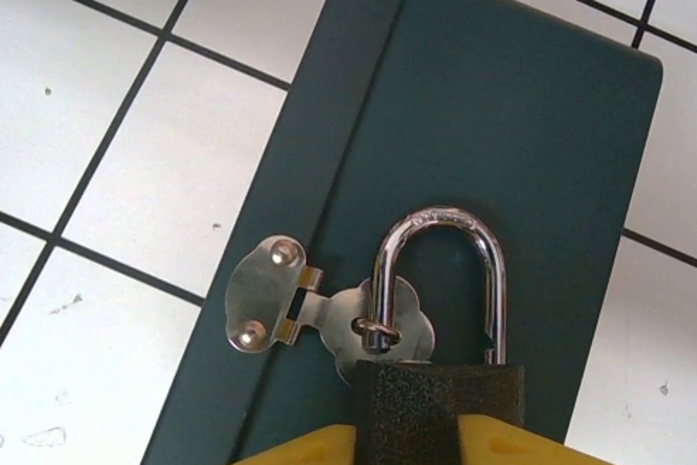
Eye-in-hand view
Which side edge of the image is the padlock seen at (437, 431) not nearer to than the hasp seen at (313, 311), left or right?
Left

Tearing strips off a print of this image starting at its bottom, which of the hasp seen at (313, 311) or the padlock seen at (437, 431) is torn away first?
The padlock

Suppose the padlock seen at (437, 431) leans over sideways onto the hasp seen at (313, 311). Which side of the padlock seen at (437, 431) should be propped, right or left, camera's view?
Left

